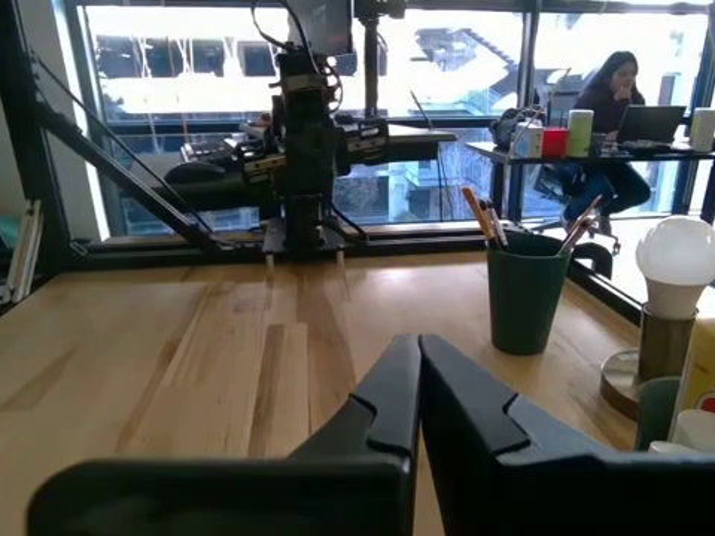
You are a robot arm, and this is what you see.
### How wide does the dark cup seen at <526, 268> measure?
6.5 cm

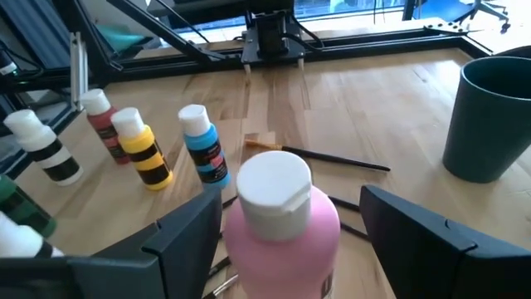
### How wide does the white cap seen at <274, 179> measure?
2.4 cm

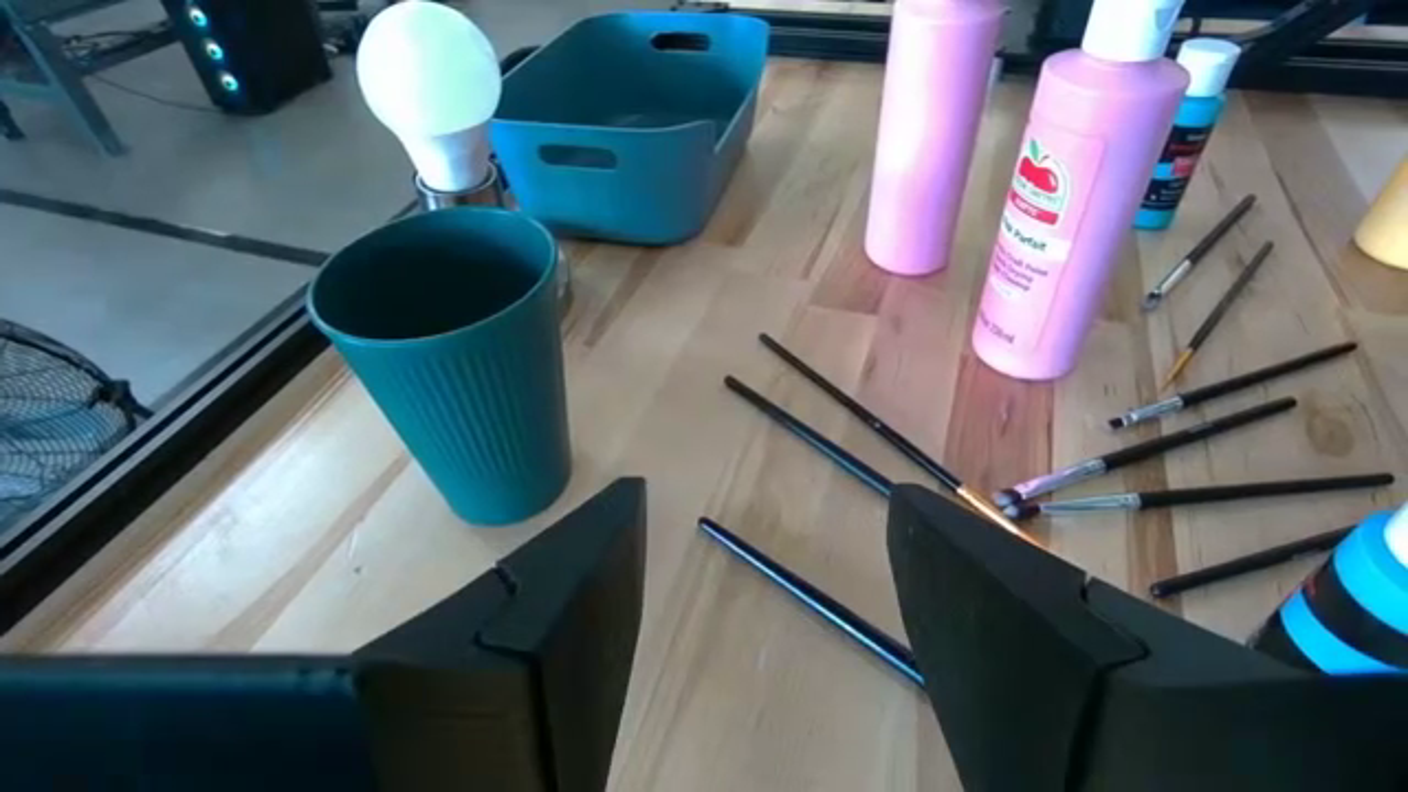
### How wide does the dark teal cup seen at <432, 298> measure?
7.0 cm

